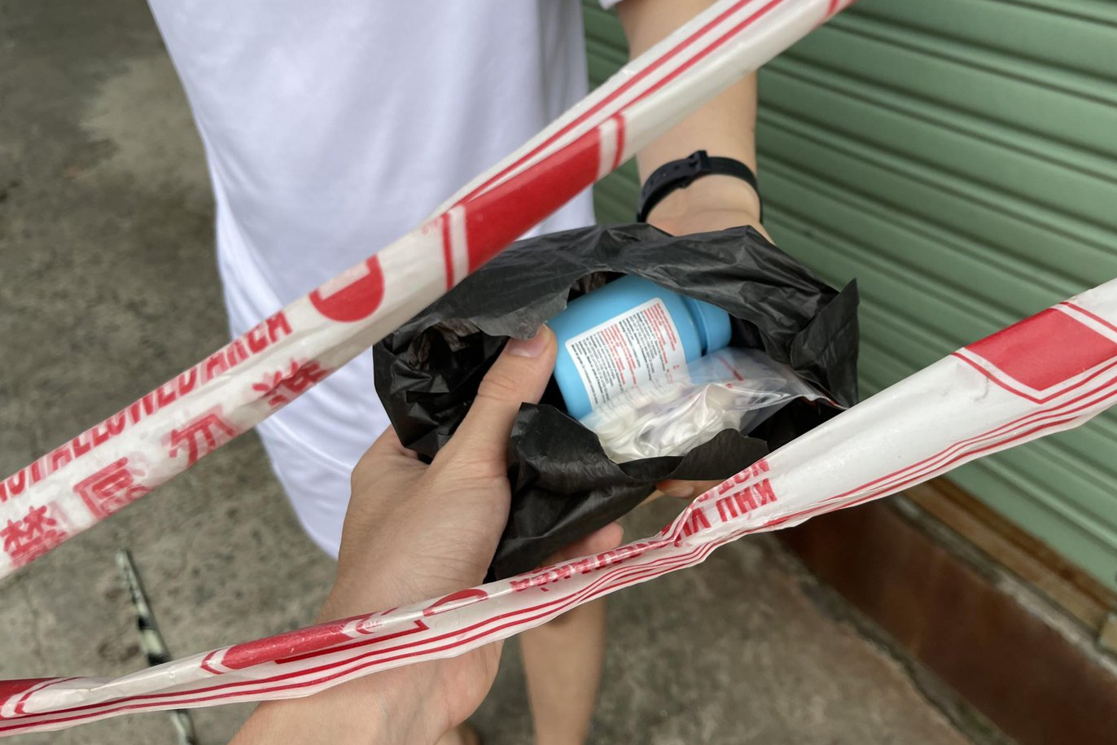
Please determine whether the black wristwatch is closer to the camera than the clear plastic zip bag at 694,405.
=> no
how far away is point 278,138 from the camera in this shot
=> approximately 70 cm
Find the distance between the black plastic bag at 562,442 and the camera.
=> approximately 51 cm
